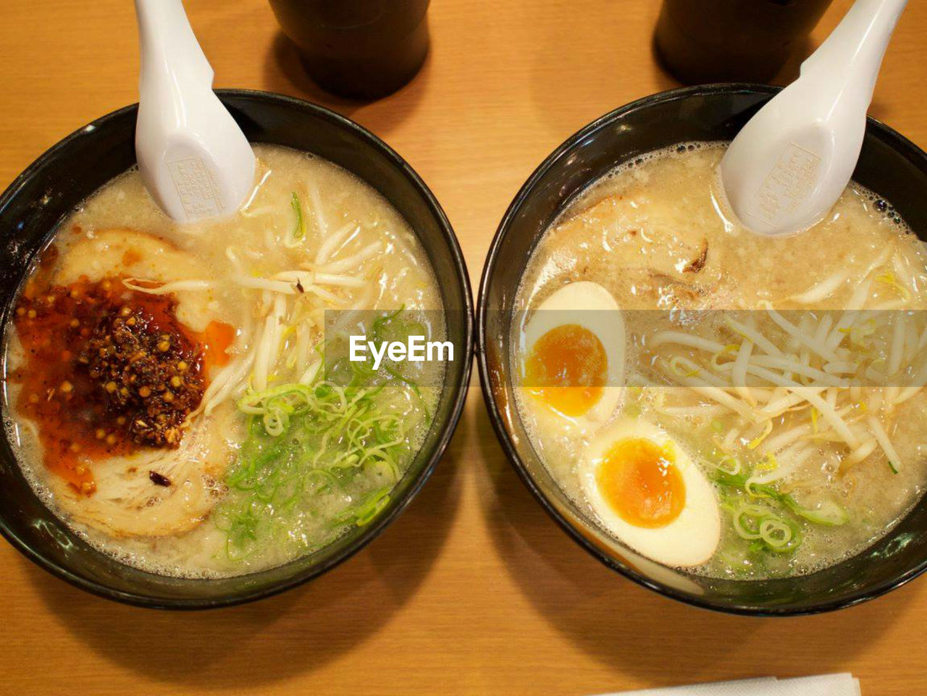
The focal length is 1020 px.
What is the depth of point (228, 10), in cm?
43.9
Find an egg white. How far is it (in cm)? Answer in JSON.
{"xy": [676, 533], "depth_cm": 35.4}
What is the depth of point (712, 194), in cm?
39.4
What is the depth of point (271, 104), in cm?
37.3
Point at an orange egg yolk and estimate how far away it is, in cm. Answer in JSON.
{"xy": [642, 483], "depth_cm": 35.8}
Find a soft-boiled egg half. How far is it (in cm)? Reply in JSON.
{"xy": [652, 494], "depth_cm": 35.7}
